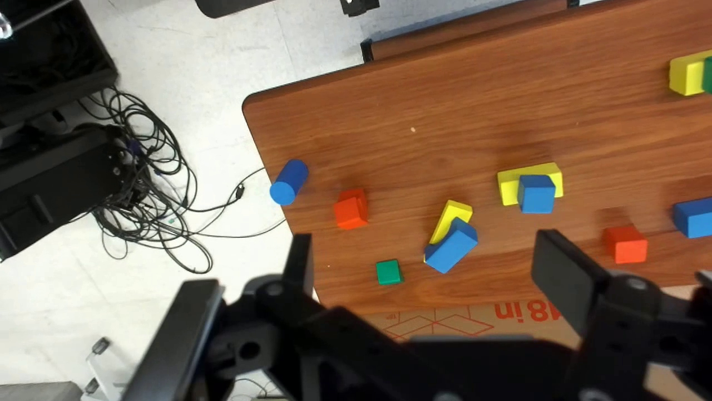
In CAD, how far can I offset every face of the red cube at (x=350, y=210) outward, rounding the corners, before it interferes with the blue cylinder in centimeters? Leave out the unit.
4.5
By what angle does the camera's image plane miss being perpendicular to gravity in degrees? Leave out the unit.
32
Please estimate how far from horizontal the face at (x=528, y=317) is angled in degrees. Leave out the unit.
86
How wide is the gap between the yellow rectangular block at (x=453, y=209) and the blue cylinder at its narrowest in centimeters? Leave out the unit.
16.4
